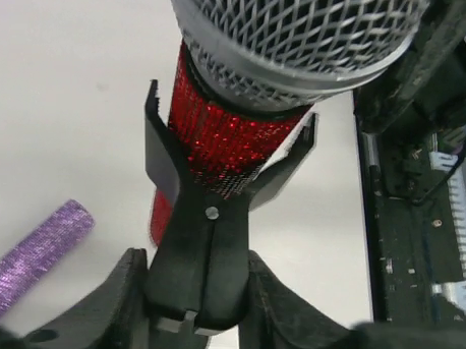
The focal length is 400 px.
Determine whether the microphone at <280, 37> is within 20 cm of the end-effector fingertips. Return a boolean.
true
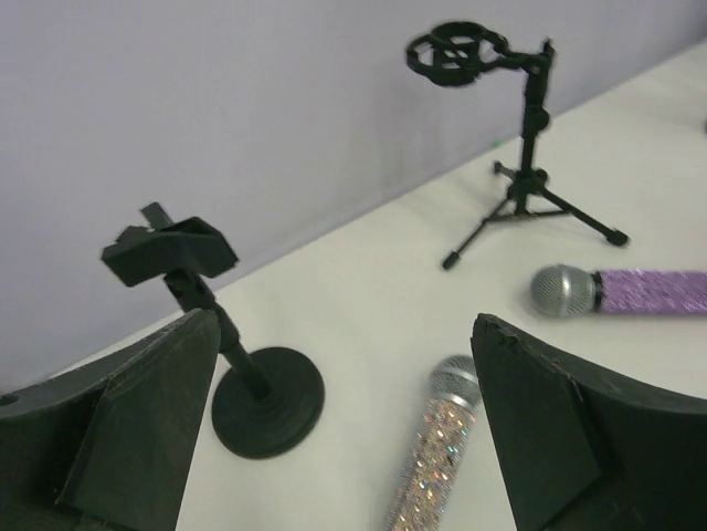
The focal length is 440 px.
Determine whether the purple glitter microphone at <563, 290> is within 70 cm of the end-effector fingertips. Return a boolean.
true
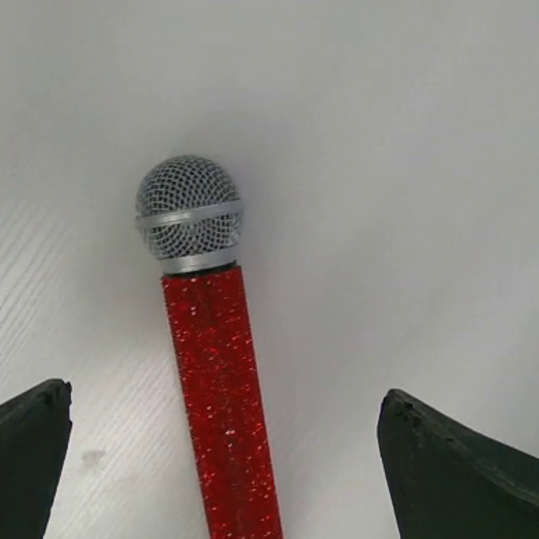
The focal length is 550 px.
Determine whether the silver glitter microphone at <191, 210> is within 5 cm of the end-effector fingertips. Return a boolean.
false
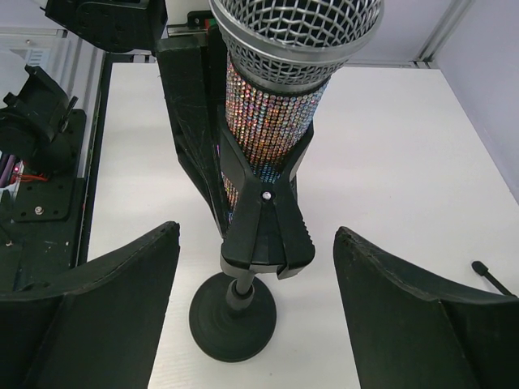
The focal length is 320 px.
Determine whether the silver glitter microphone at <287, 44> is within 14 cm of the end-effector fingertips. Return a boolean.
true
